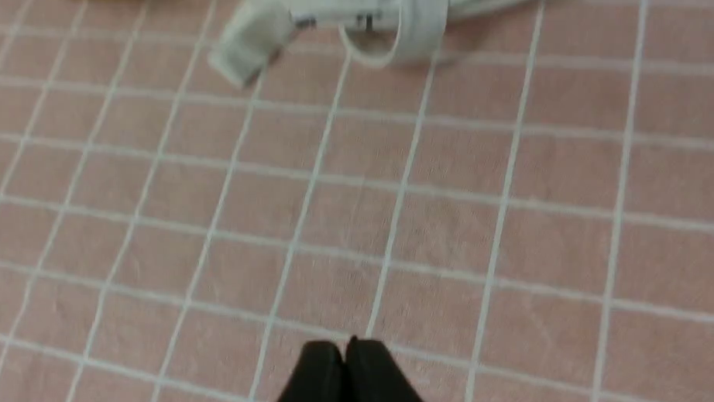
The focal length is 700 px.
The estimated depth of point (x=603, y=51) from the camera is 35.1 cm.
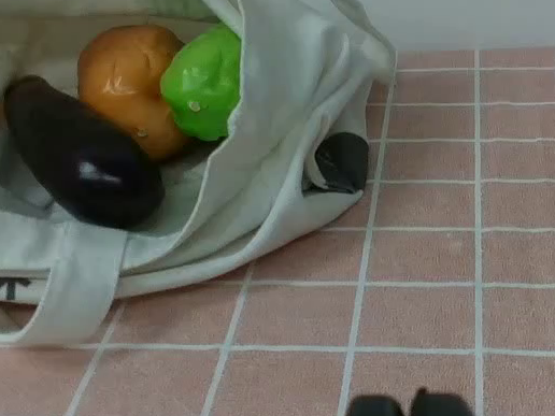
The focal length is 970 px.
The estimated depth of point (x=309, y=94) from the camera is 42.3 cm.
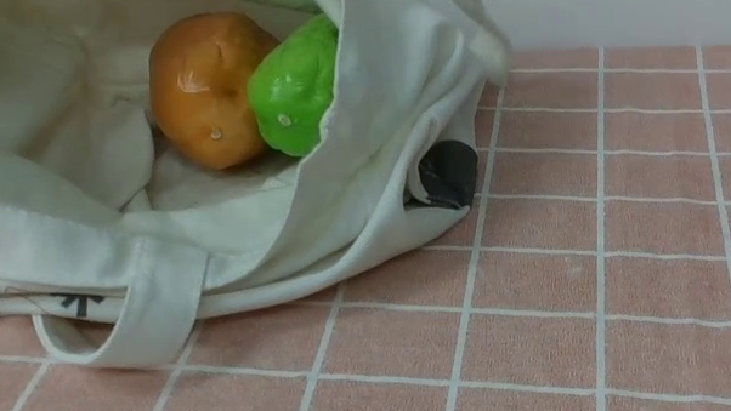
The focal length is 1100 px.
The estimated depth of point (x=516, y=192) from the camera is 46.6 cm.
